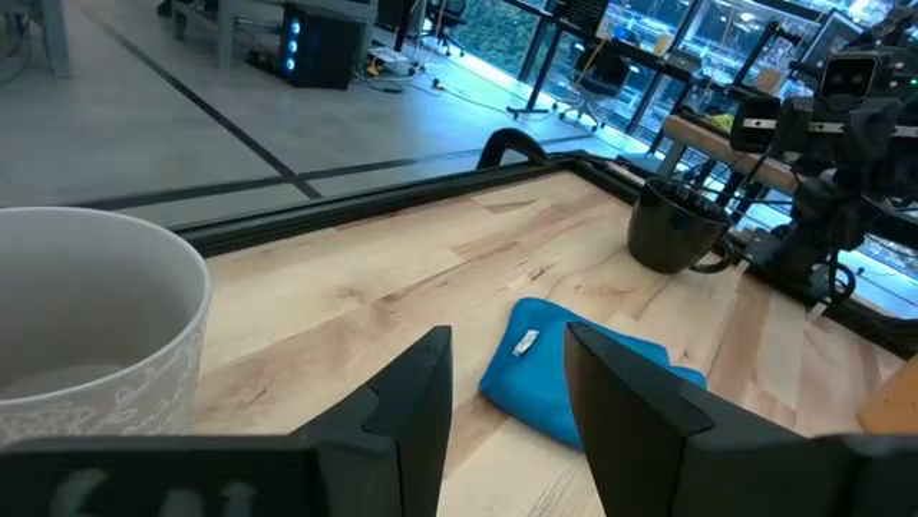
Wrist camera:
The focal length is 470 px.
Using the light grey mug at pixel (103, 277) as the anchor, say whether the cloth at pixel (524, 385) is right or left of it in the image.
Answer: Right
If the light grey mug at pixel (103, 277) stays put, does the cloth at pixel (524, 385) need a nudge closer to the camera or farther from the camera to meet it?
Answer: Closer
If the robot picked up the cloth at pixel (524, 385) and carried it over to the light grey mug at pixel (103, 277), would it move up or down in the image?
Answer: Up
